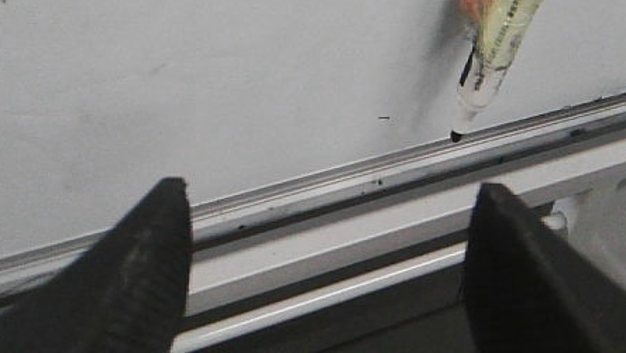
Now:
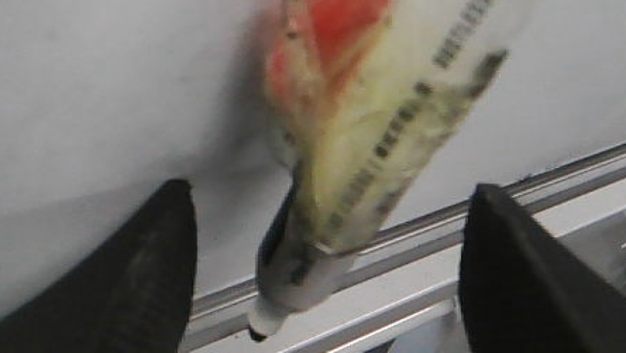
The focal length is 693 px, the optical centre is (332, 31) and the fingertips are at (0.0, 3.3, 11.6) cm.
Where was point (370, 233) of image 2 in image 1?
[507, 57]
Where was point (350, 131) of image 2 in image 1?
[497, 9]
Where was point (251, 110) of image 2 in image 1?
[454, 20]
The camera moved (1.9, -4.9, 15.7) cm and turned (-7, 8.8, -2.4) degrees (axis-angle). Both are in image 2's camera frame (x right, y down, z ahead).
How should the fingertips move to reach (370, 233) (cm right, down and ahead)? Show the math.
Same point in image 1: (507, 57)
Lens distortion: small
Without the rotation = (507, 57) rotated by (7, -8.8, 2.4) degrees = (398, -23)
Parallax in y = -23 − 233 = -256 px
Pixels from centre = -23 − 31 = -54 px
Depth = (focal length × move down − pixels from centre × move ahead) / parallax = (693 × (-4.9) − (-54) × 15.7) / (-256) = (-3395.7 − (-847.8)) / (-256) = -2547.9 / (-256) = 10.0 cm
Right of the camera = (x − centre x) × depth / focal length = (370 − 332) × 10.0 / 693 = 0.5 cm
Down from the camera = (y − centre y) × depth / focal length = (233 − 31) × 10.0 / 693 = 2.9 cm
Offset = (right, down, depth) − fingertips = (0.5, 2.9, 10.0) − (0.0, 3.3, 11.6) = (0.5, -0.4, -1.6) cm
Between the fingers? yes
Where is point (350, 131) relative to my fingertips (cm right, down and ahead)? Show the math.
Same point in image 1: (497, 9)
Lens distortion: small
Without the rotation = (497, 9) rotated by (7, -8.8, 2.4) degrees = (391, -70)
Parallax in y = -70 − 131 = -201 px
Pixels from centre = -70 − 31 = -101 px
Depth = (focal length × move down − pixels from centre × move ahead) / parallax = (693 × (-4.9) − (-101) × 15.7) / (-201) = (-3395.7 − (-1585.7)) / (-201) = -1810 / (-201) = 9.0 cm
Right of the camera = (x − centre x) × depth / focal length = (350 − 332) × 9.0 / 693 = 0.2 cm
Down from the camera = (y − centre y) × depth / focal length = (131 − 31) × 9.0 / 693 = 1.3 cm
Offset = (right, down, depth) − fingertips = (0.2, 1.3, 9.0) − (0.0, 3.3, 11.6) = (0.2, -2.0, -2.6) cm
Between the fingers? no
